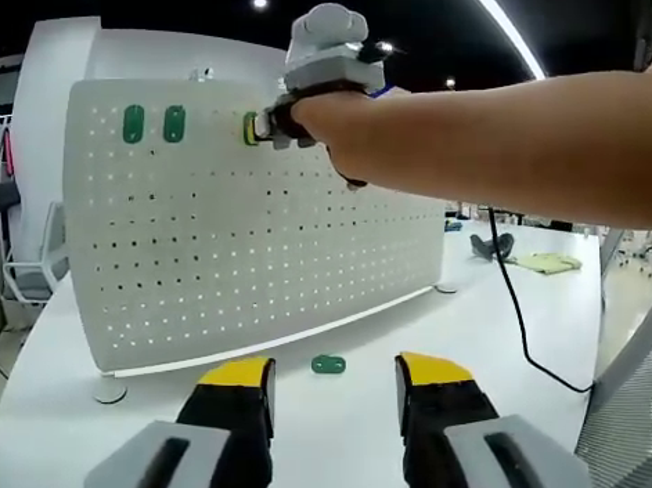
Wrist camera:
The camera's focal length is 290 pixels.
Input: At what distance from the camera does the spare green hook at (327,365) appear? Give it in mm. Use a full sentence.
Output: The spare green hook at (327,365) is at a depth of 362 mm.
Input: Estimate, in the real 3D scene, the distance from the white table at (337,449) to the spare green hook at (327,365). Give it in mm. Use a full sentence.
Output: Measured point to point, the white table at (337,449) and the spare green hook at (327,365) are 137 mm apart.
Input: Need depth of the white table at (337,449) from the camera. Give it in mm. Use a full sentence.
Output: Looking through the camera, the white table at (337,449) is about 232 mm away.
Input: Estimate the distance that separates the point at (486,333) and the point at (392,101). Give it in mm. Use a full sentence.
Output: The Euclidean distance from the point at (486,333) to the point at (392,101) measures 433 mm.
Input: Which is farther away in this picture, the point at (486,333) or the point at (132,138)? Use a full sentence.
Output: Of the point at (486,333) and the point at (132,138), the one sitting further away is the point at (486,333).
